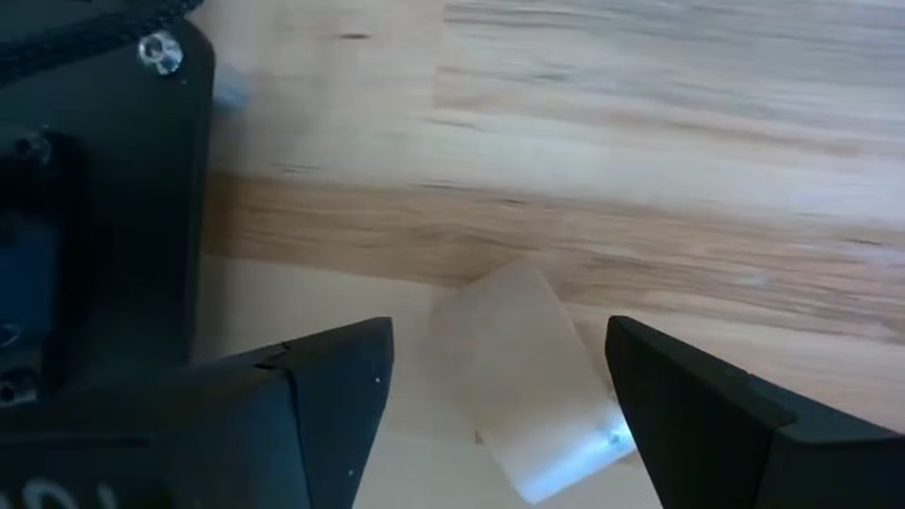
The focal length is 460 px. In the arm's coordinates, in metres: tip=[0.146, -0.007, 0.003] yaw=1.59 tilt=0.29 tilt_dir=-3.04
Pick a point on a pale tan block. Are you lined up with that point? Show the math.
Pale tan block: at (530, 375)
Where the gripper would land: (496, 327)
Error right in the picture ≈ 0.010 m
Error up in the picture ≈ -0.012 m
Picture right, in the arm's axes = (cos(yaw), sin(yaw)) = (cos(1.59), sin(1.59)) = (-0.019, 1.000)
Picture up, in the arm's axes = (-sin(yaw), cos(yaw)) = (-1.000, -0.019)
Move = error right × picture right + error up × picture up = 0.010 × (-0.019, 1.000) + (-0.012) × (-1.000, -0.019) = (0.012, 0.010) m
Goal = tip + move = (0.146, -0.007) + (0.012, 0.010) = (0.158, 0.003) m
Distance to move = √(0.012² + 0.010²) = 0.016 m
Lined up (within 0.02 m)? 0.016 < 0.02, so yes
